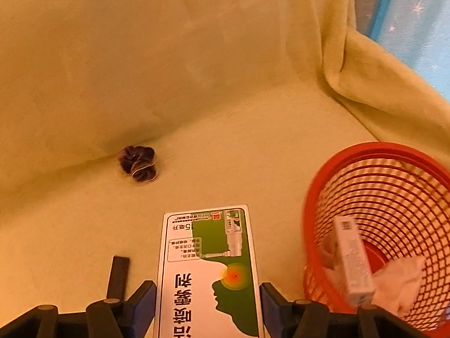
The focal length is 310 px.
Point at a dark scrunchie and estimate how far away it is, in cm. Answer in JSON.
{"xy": [139, 164], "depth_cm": 42.2}
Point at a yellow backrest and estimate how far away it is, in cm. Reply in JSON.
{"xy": [55, 78], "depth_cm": 28.5}
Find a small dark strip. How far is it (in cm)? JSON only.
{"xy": [118, 277], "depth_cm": 36.2}
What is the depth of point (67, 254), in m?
0.378
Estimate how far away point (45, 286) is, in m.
0.353
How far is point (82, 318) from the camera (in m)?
0.090
